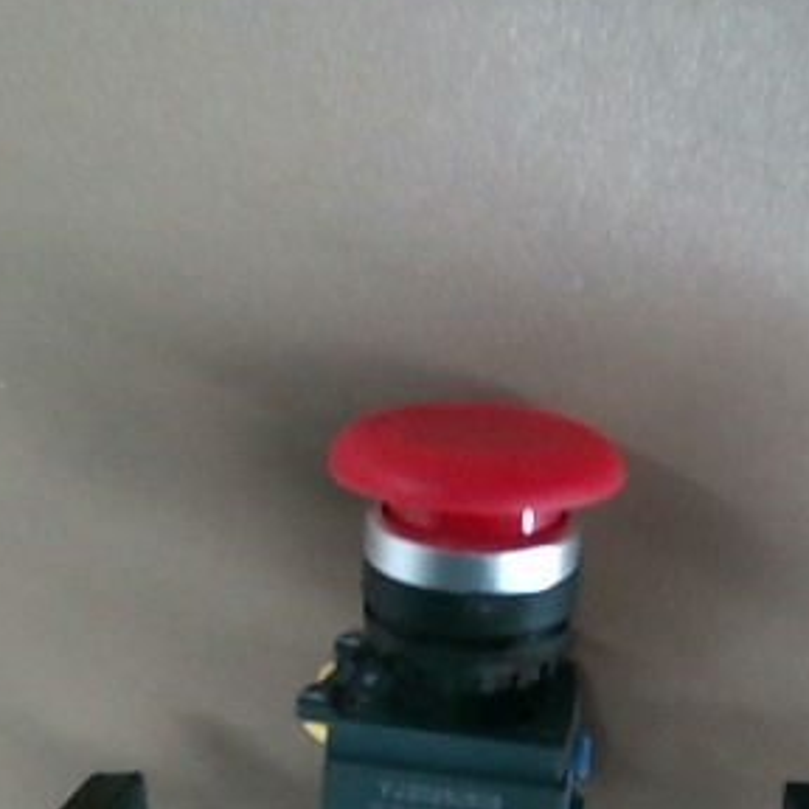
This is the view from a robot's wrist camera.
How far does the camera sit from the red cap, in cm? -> ~13.6 centimetres
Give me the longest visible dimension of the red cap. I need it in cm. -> ~3.7 centimetres
